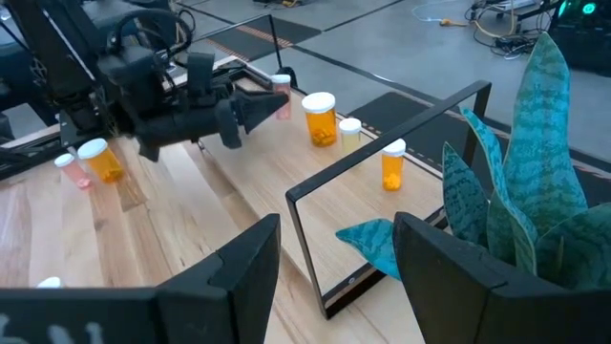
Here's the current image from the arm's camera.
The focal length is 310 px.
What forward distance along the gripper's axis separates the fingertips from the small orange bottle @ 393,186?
23.5 centimetres
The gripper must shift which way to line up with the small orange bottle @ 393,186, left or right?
right
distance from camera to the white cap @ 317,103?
40.9 centimetres
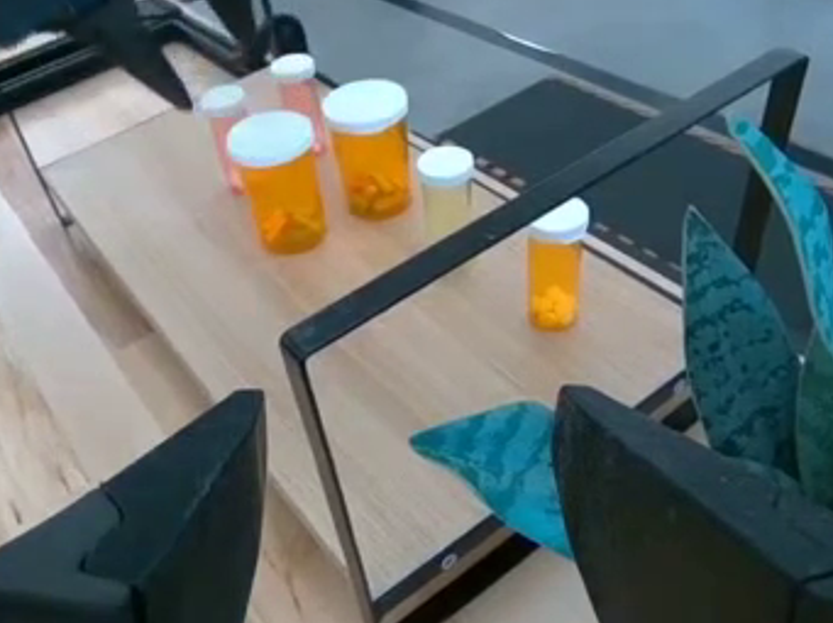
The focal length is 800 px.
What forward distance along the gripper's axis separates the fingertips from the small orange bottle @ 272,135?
30.9 centimetres
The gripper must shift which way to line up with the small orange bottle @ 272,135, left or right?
left
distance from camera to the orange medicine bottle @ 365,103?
41.4 centimetres
